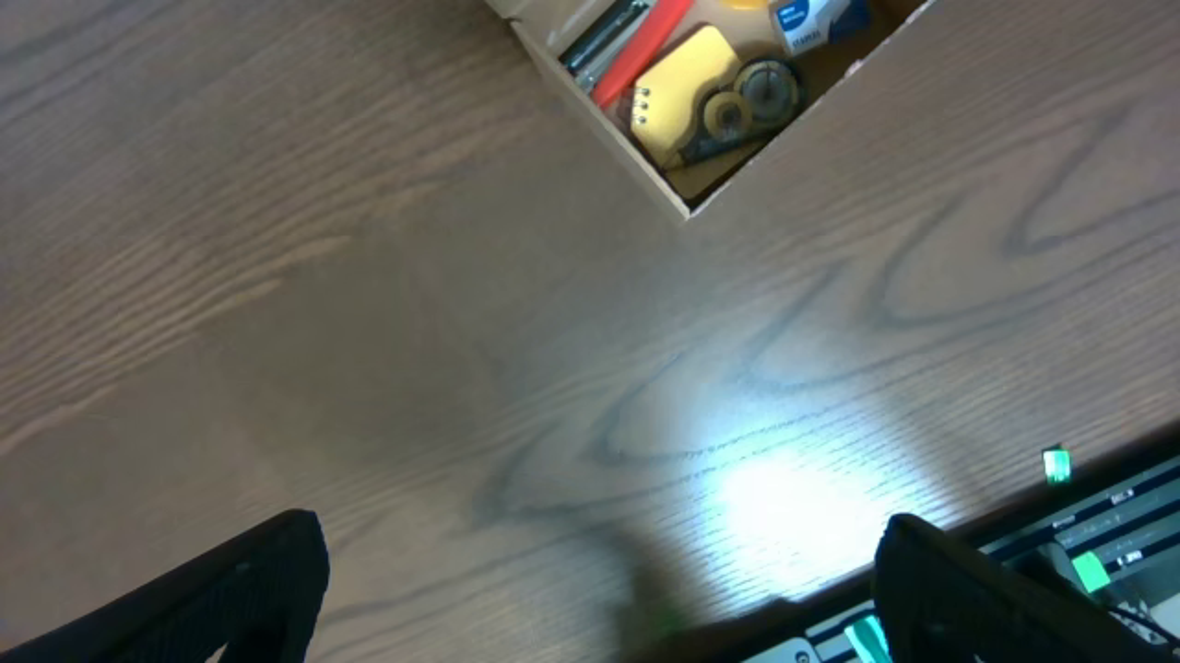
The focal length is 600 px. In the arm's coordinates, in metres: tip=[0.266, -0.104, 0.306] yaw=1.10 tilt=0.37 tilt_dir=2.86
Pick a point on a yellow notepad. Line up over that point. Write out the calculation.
Yellow notepad: pixel (697, 67)
Spot straight below the gripper: (626, 340)
Gap right in the picture ≈ 0.042 m
Gap up in the picture ≈ 0.174 m
Picture right, in the arm's axes = (cos(yaw), sin(yaw)) = (cos(1.10), sin(1.10)) = (0.454, 0.891)
Picture up, in the arm's axes = (-sin(yaw), cos(yaw)) = (-0.891, 0.454)
Move = gap right × picture right + gap up × picture up = 0.042 × (0.454, 0.891) + 0.174 × (-0.891, 0.454) = (-0.136, 0.116) m
New position = tip + move = (0.266, -0.104) + (-0.136, 0.116) = (0.130, 0.012) m
Length of the move = √((-0.136)² + 0.116²) = 0.179 m
Lined up already (within 0.02 m)? 0.179 ≥ 0.02, so no
